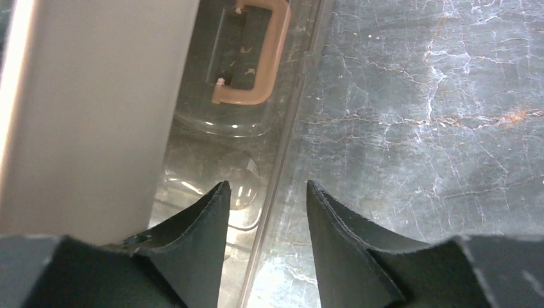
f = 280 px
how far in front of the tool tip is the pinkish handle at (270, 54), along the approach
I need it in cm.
~17.1 centimetres.
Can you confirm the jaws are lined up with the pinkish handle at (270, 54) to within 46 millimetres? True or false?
True.
